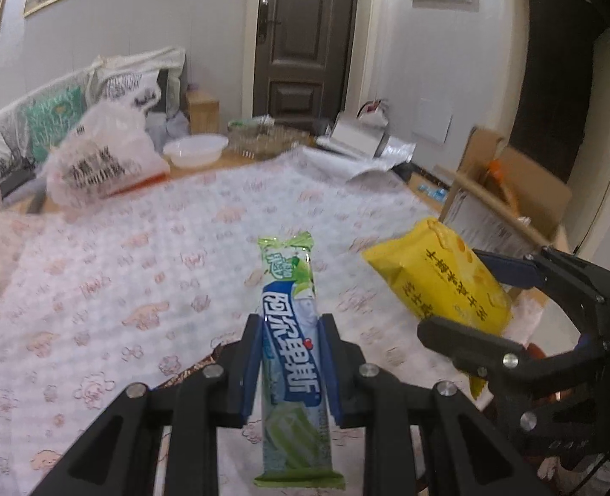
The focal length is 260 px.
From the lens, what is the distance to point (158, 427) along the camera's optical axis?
0.194 feet

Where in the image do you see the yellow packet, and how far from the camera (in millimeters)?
(441,281), 123 millimeters

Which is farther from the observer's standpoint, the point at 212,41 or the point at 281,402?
the point at 212,41

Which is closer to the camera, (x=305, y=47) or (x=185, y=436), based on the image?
(x=185, y=436)

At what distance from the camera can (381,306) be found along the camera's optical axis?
25.5cm

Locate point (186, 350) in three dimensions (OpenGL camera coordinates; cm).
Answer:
(-9.8, -8.6, -19.0)

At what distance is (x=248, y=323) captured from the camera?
111 mm

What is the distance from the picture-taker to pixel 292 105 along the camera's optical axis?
1957mm

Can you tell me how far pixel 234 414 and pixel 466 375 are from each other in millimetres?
231

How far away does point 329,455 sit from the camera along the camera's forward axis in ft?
0.264

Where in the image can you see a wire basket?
(266, 136)

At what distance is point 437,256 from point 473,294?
31 mm

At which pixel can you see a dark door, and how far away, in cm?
(304, 38), 159.4 cm

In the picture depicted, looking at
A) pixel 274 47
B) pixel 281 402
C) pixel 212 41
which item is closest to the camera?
pixel 281 402

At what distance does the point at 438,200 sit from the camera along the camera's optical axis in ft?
1.561

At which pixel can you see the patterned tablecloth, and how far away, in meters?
[142, 272], 0.248 meters

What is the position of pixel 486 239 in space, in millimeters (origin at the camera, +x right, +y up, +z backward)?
(225, 11, -266)

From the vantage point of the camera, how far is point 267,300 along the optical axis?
12.8 cm

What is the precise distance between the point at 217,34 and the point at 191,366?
181.6cm

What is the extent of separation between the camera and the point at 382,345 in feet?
0.717

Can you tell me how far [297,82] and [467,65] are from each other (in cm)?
133.6
